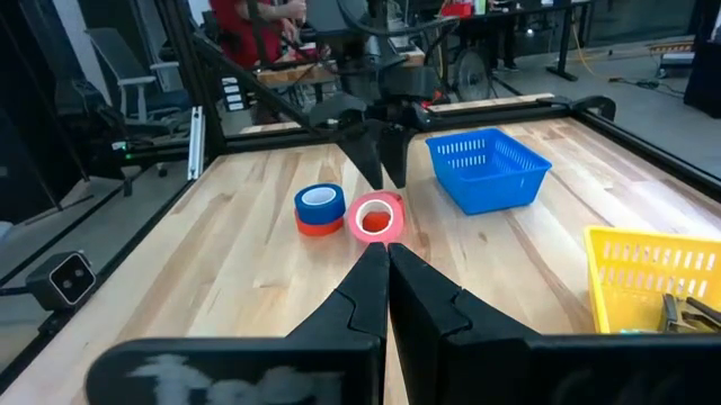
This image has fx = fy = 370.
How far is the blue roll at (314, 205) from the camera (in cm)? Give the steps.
Physical size ~ 5.7 cm
Edge pixels: (297, 210), (343, 198)
Apparent size = sqrt((343 - 297)**2 + (210 - 198)**2) = 48 px
Distance = focal length * physical size / apparent size = 370 * 5.7 / 48 = 43.9 cm
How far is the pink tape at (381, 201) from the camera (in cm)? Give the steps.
Physical size ~ 6.4 cm
Edge pixels: (348, 217), (403, 217)
Apparent size = 403 - 348 = 55 px
Distance = focal length * physical size / apparent size = 370 * 6.4 / 55 = 43.1 cm
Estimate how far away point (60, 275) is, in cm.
37.6
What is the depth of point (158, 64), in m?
3.26
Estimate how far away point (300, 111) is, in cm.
76.7
